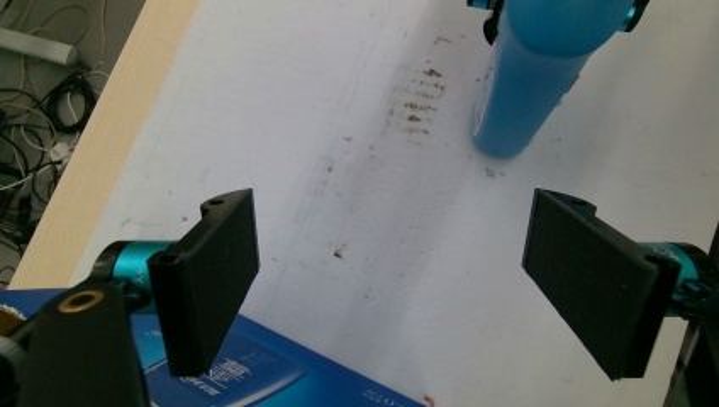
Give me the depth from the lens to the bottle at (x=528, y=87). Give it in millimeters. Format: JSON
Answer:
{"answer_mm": 194}
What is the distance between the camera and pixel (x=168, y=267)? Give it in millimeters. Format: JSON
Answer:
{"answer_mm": 69}
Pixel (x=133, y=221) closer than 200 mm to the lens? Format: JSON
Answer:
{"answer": false}
